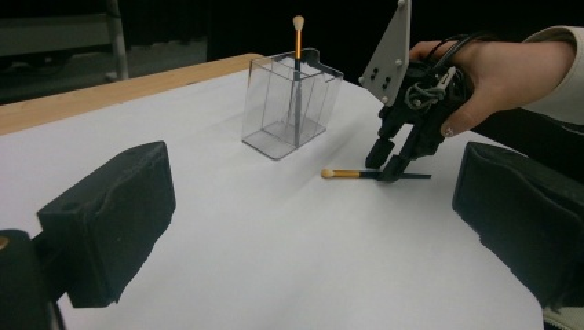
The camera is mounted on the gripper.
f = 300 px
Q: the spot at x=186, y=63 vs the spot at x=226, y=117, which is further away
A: The spot at x=186, y=63.
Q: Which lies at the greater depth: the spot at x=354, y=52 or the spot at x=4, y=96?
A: The spot at x=4, y=96.
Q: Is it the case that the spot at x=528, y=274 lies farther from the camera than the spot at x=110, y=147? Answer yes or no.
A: No.
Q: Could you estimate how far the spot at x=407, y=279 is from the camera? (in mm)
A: 256 millimetres.
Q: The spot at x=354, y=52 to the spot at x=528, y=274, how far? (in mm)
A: 1050 millimetres.
